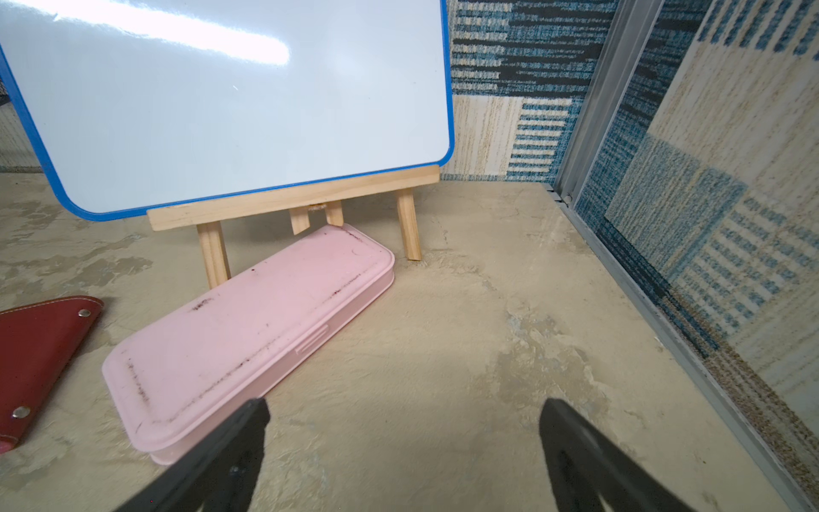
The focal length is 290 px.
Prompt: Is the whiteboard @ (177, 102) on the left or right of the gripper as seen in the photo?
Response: left

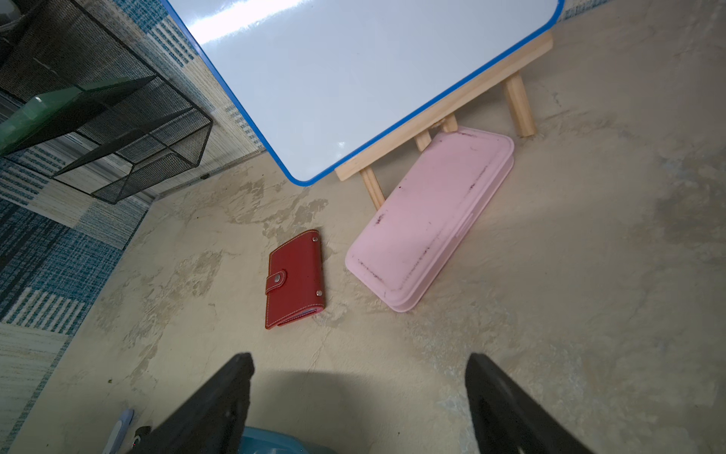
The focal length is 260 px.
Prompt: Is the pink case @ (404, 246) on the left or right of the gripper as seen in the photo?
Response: right

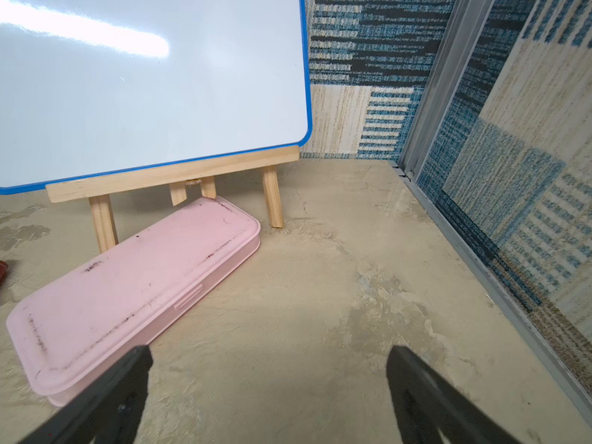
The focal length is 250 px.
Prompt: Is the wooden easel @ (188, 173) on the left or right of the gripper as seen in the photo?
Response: left

